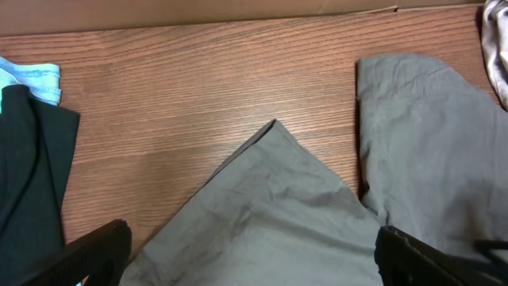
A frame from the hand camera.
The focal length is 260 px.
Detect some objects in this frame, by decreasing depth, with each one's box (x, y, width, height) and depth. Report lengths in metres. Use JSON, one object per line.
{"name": "gray cloth", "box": [121, 55, 387, 231], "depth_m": 0.363}
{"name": "light blue cloth", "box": [0, 57, 61, 49], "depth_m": 0.305}
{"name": "black cloth", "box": [0, 85, 79, 200], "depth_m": 0.288}

